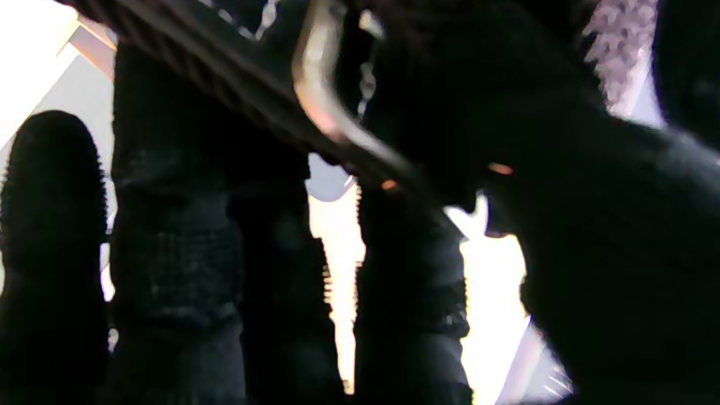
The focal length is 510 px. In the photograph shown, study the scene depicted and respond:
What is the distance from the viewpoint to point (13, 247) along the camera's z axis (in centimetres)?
9.7

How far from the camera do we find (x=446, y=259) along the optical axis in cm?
12.3

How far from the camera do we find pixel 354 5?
81mm

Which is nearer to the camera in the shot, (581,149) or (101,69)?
(581,149)

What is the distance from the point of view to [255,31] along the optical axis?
71 mm

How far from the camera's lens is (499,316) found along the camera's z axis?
0.552 meters

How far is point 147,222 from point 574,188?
6.1 cm

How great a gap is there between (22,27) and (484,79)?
366 mm

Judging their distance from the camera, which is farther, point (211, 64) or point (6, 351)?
point (6, 351)

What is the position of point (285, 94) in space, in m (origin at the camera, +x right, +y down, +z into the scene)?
(-0.011, -0.016, 0.074)

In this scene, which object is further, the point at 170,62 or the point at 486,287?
the point at 486,287

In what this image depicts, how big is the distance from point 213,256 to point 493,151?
0.155 feet

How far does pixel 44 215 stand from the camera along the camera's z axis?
0.097 metres

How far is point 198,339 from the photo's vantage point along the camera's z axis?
8.5cm

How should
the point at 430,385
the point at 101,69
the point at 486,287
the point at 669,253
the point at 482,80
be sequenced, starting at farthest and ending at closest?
the point at 486,287 → the point at 101,69 → the point at 430,385 → the point at 482,80 → the point at 669,253

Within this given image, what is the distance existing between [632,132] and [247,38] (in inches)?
1.92

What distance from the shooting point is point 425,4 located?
0.270 feet

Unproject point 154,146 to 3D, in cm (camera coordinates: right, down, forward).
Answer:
(-3.4, -0.9, 7.9)

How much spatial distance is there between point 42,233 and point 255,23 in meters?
0.066

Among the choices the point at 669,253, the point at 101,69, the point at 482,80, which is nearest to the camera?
the point at 669,253

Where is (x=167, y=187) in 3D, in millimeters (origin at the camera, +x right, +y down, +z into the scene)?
(-31, -2, 79)

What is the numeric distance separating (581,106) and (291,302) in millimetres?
71

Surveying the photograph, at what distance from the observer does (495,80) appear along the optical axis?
78 millimetres
